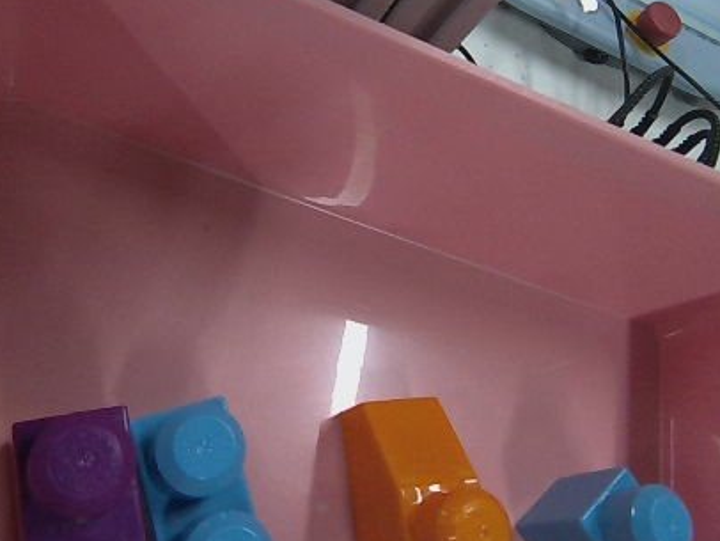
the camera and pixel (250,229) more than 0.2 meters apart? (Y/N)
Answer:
Y
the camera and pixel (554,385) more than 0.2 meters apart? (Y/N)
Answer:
Y
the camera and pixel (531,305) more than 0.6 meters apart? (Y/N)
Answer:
N
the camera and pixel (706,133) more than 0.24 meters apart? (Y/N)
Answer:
Y
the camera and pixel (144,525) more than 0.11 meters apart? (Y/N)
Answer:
Y
